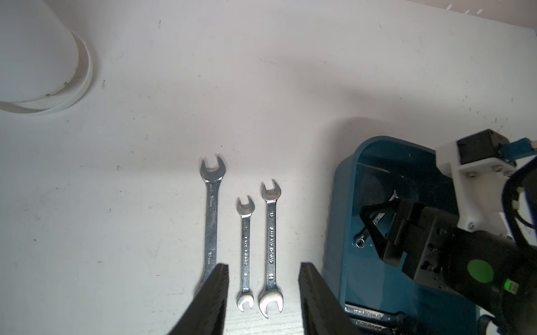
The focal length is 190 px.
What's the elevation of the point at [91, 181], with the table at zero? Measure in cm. 0.0
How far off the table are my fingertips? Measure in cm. 15.3
